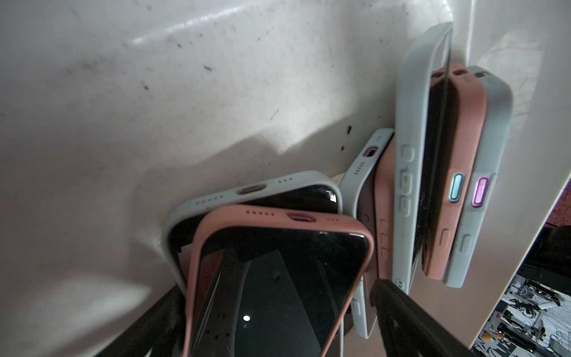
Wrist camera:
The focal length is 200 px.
**Question:** Does the robot need to move its hand up or down, as its camera sees things, to point at the white-edged phone at pixel x=357, y=182?
A: up B: down
**Answer:** A

**Question:** Looking at the image, is the pink-cased phone at pixel x=464, y=114 situated on the gripper's left or right?
A: left B: right
**Answer:** B

**Question:** How far does the TCP still need to travel forward to reach the level of the white-edged phone at pixel x=357, y=182?
**Answer:** 0.8 in.

**Question:** What lateral correction lines the TCP up with the white-edged phone at pixel x=357, y=182?
A: left: 1.4 in B: right: 1.4 in
**Answer:** B

